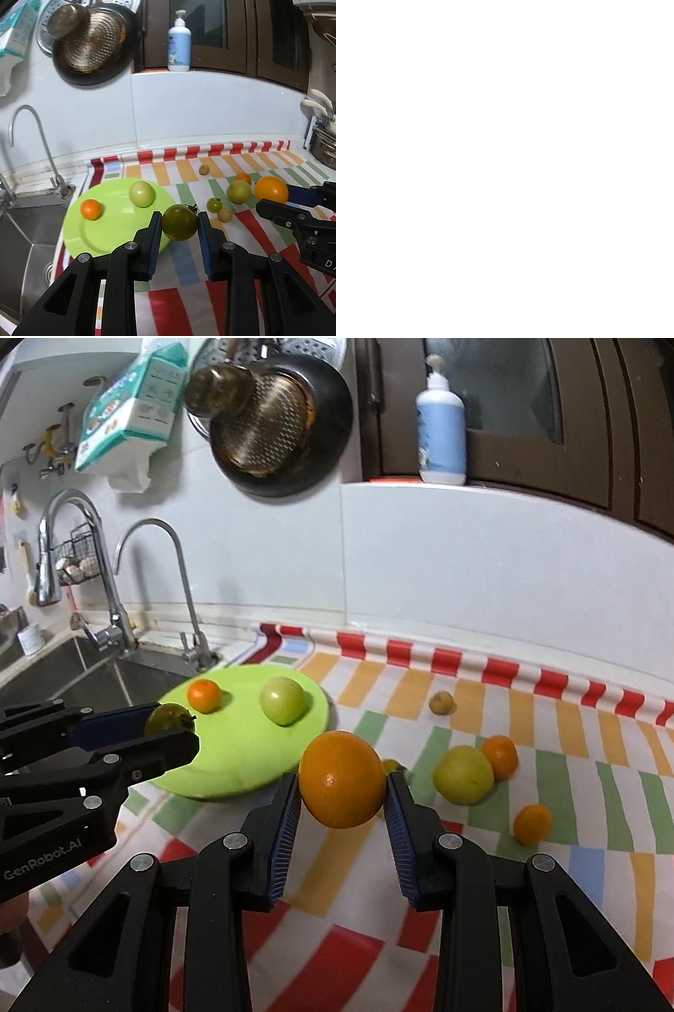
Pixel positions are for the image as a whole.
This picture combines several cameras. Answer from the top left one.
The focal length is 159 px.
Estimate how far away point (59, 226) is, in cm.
26.7
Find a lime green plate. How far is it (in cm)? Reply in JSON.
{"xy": [109, 233], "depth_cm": 24.6}
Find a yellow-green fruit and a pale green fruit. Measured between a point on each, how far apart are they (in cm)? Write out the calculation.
Yellow-green fruit: pixel (238, 191), depth ≈ 29.1 cm
Pale green fruit: pixel (142, 194), depth ≈ 27.8 cm
Offset across the image ≈ 18.2 cm
Depth offset = 29.1 − 27.8 = 1.3 cm
Straight-line distance = √(offset across the image² + depth offset²) = √(18.2² + 1.3²) = 18.2 cm
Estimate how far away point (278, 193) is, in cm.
12.8
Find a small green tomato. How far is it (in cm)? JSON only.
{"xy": [214, 205], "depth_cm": 28.3}
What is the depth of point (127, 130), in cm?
39.9
